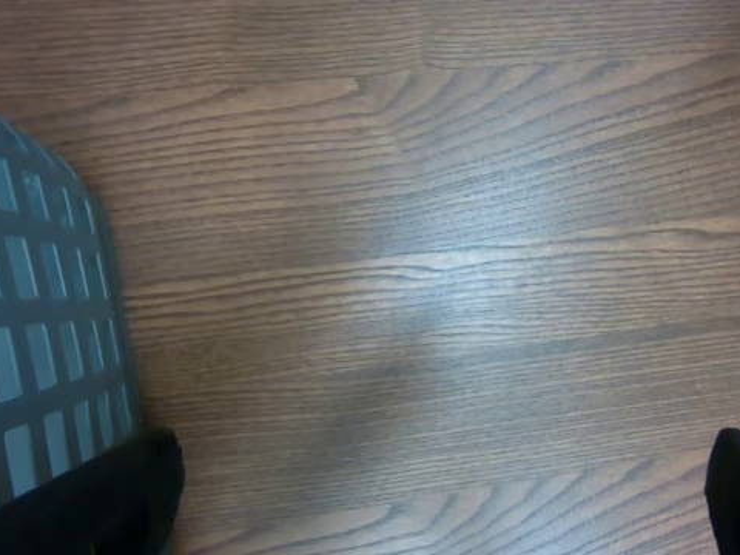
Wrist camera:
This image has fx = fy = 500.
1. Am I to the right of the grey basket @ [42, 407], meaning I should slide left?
yes
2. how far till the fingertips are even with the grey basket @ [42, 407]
Roughly 8.2 cm ahead of the tips.
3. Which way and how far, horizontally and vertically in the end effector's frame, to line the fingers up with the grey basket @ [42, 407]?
Go 15.5 cm left and 6.0 cm down.
